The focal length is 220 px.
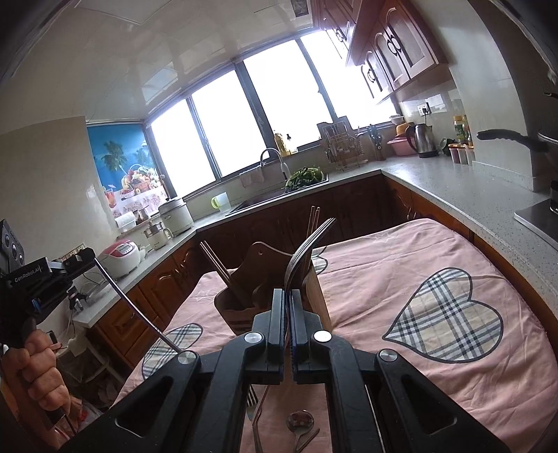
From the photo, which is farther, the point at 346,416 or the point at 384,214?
the point at 384,214

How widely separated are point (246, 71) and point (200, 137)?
2.889 feet

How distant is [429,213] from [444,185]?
0.119 m

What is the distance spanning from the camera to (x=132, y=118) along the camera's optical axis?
1780 mm

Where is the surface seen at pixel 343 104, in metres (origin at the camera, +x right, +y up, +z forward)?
(0.563, 1.270, 1.689)

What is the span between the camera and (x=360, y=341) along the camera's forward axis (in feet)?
0.972

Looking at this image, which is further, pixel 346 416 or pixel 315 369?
pixel 315 369

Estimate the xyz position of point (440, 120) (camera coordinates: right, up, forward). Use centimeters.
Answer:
(104.0, 78.7, 97.4)

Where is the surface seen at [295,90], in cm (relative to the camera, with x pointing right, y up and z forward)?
(11.4, 144.0, 171.4)

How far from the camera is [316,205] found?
1.369m

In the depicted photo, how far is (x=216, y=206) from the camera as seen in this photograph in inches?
72.55

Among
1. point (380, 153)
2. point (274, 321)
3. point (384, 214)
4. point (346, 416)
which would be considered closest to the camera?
point (346, 416)

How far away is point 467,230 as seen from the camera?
0.390 metres

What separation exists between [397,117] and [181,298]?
2255mm

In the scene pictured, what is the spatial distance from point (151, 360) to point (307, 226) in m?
1.228

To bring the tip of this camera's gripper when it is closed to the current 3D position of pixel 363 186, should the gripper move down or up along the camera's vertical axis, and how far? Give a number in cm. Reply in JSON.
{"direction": "up", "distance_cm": 36.4}

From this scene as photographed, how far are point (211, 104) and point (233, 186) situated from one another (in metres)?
0.990

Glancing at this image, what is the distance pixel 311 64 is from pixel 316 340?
7.502 feet

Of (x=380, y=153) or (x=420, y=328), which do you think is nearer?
(x=420, y=328)

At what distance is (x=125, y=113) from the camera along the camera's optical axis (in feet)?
5.119

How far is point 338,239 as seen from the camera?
1.447m

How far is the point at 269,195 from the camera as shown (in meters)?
1.762

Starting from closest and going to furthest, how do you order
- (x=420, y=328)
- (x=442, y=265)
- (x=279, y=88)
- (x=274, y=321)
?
(x=274, y=321), (x=420, y=328), (x=442, y=265), (x=279, y=88)

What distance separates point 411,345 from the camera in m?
0.242

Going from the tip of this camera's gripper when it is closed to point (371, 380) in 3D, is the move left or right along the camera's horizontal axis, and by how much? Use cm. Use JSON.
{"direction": "right", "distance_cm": 3.1}

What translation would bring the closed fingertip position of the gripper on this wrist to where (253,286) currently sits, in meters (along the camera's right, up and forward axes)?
(-0.050, -0.042, 0.213)

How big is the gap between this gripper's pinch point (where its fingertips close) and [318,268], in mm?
421
